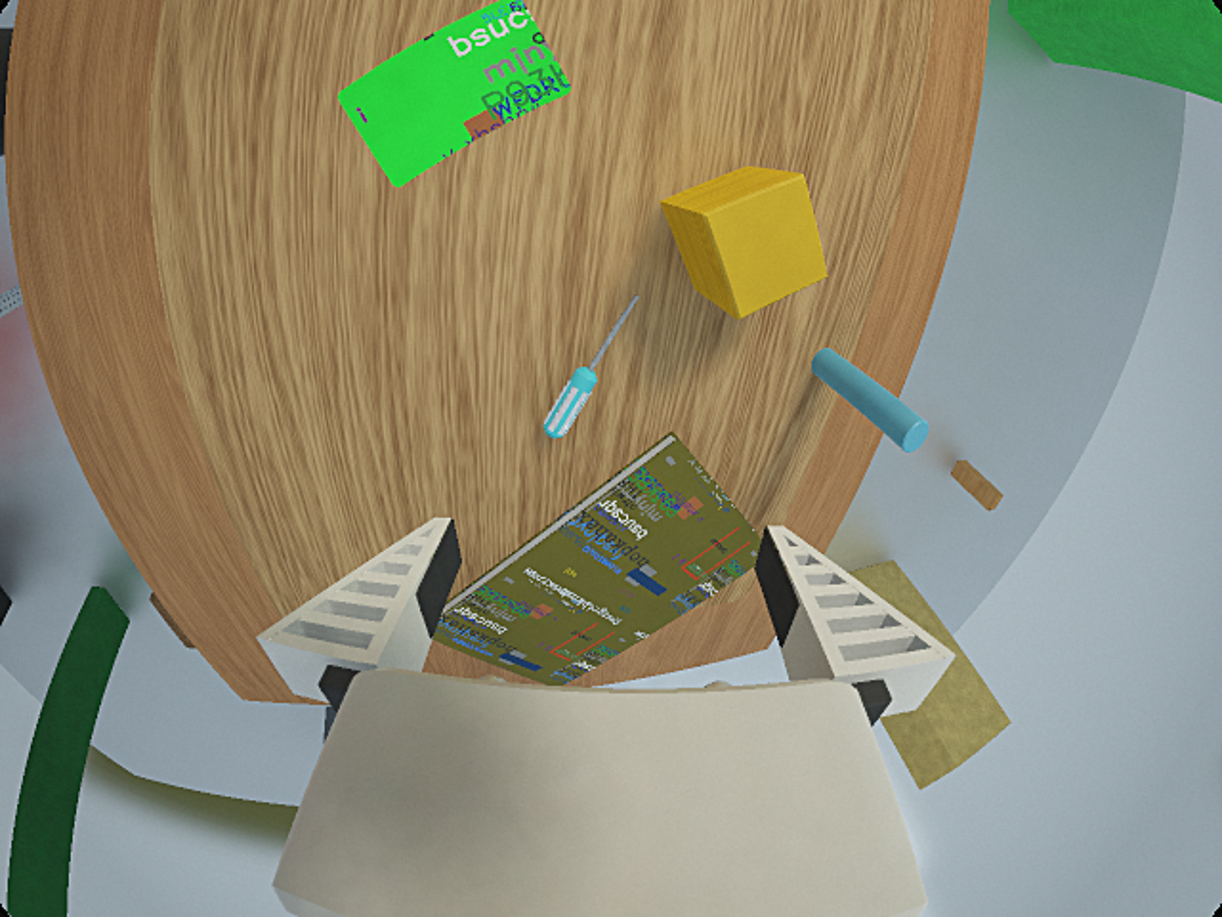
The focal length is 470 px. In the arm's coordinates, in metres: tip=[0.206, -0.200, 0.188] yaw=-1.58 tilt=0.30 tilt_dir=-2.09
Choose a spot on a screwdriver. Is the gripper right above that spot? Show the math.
Screwdriver: at (579, 386)
Spot straight below the gripper: (542, 347)
Gap right in the image ≈ 0.016 m
Gap up in the image ≈ -0.018 m
Image right, in the arm's axes = (cos(yaw), sin(yaw)) = (cos(-1.58), sin(-1.58)) = (-0.009, -1.000)
Image up, in the arm's axes = (-sin(yaw), cos(yaw)) = (1.000, -0.009)
Move = gap right × image right + gap up × image up = 0.016 × (-0.009, -1.000) + (-0.018) × (1.000, -0.009) = (-0.018, -0.016) m
New position = tip + move = (0.206, -0.200) + (-0.018, -0.016) = (0.188, -0.216) m
Distance to move = √((-0.018)² + (-0.016)²) = 0.024 m
Lined up (within 0.02 m)? 0.024 ≥ 0.02, so no
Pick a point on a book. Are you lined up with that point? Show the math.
Book: at (606, 572)
Spot straight below the gripper: (542, 347)
Gap right in the image ≈ 0.032 m
Gap up in the image ≈ -0.165 m
Image right, in the arm's axes = (cos(yaw), sin(yaw)) = (cos(-1.58), sin(-1.58)) = (-0.009, -1.000)
Image up, in the arm's axes = (-sin(yaw), cos(yaw)) = (1.000, -0.009)
Move = gap right × image right + gap up × image up = 0.032 × (-0.009, -1.000) + (-0.165) × (1.000, -0.009) = (-0.165, -0.031) m
New position = tip + move = (0.206, -0.200) + (-0.165, -0.031) = (0.041, -0.231) m
Distance to move = √((-0.165)² + (-0.031)²) = 0.168 m
Lined up (within 0.02 m)? 0.168 ≥ 0.02, so no
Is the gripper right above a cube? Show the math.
Cube: at (747, 237)
Spot straight below the gripper: (542, 347)
Gap right in the image ≈ 0.076 m
Gap up in the image ≈ 0.063 m
Image right, in the arm's axes = (cos(yaw), sin(yaw)) = (cos(-1.58), sin(-1.58)) = (-0.009, -1.000)
Image up, in the arm's axes = (-sin(yaw), cos(yaw)) = (1.000, -0.009)
Move = gap right × image right + gap up × image up = 0.076 × (-0.009, -1.000) + 0.063 × (1.000, -0.009) = (0.062, -0.077) m
New position = tip + move = (0.206, -0.200) + (0.062, -0.077) = (0.268, -0.277) m
Distance to move = √(0.062² + (-0.077)²) = 0.099 m
Lined up (within 0.02 m)? 0.099 ≥ 0.02, so no
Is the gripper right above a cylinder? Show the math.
Cylinder: at (871, 400)
Spot straight below the gripper: (542, 347)
Gap right in the image ≈ 0.165 m
Gap up in the image ≈ -0.015 m
Image right, in the arm's axes = (cos(yaw), sin(yaw)) = (cos(-1.58), sin(-1.58)) = (-0.009, -1.000)
Image up, in the arm's axes = (-sin(yaw), cos(yaw)) = (1.000, -0.009)
Move = gap right × image right + gap up × image up = 0.165 × (-0.009, -1.000) + (-0.015) × (1.000, -0.009) = (-0.016, -0.165) m
New position = tip + move = (0.206, -0.200) + (-0.016, -0.165) = (0.190, -0.365) m
Distance to move = √((-0.016)² + (-0.165)²) = 0.166 m
Lined up (within 0.02 m)? 0.166 ≥ 0.02, so no
